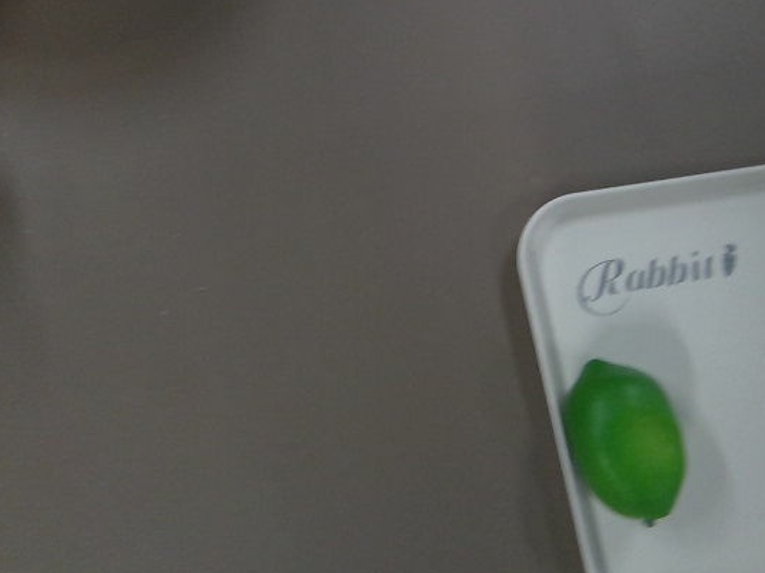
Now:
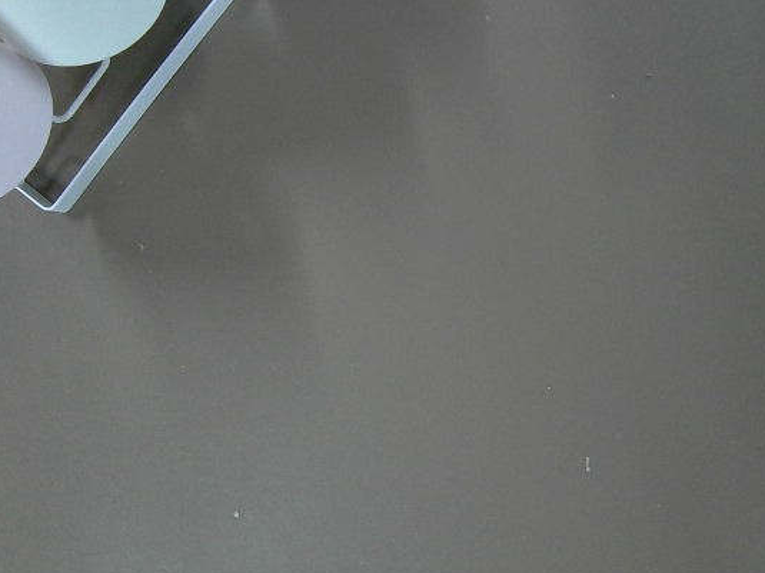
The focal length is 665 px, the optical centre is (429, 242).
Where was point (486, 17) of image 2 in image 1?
[24, 231]
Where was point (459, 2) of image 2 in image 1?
out of view
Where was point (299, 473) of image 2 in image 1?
out of view
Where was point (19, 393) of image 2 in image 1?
out of view
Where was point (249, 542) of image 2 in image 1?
out of view
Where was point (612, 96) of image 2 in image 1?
[161, 312]
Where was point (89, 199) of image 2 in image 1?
out of view
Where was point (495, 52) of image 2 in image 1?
[31, 269]
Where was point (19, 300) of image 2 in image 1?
out of view
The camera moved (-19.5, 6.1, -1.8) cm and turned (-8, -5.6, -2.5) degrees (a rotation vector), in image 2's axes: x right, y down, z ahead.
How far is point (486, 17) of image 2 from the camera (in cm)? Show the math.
Match in image 1: (24, 231)
Lens distortion: small
With the camera's turn undone = (24, 231) rotated by (8, 5.6, 2.5) degrees = (106, 125)
Disparity in x = 106 − 486 = -380 px
Pixels from centre = 106 − 429 = -323 px
Depth = (focal length × move right − pixels from centre × move ahead) / disparity = (665 × (-19.5) − (-323) × (-1.8)) / (-380) = (-12967.5 − 581.4) / (-380) = -13548.9 / (-380) = 35.7 cm
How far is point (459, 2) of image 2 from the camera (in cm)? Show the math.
Match in image 1: out of view, so can't triangulate
Estimated depth ≈ 35.7 cm
